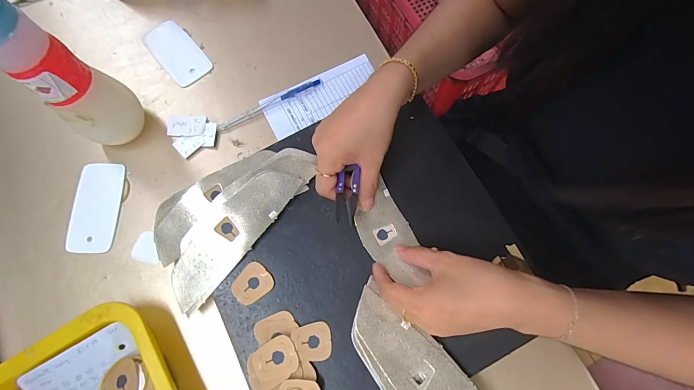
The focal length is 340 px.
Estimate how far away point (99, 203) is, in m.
0.38
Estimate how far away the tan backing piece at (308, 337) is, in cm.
31.8
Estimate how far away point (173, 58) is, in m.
0.43
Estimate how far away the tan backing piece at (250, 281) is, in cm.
33.6
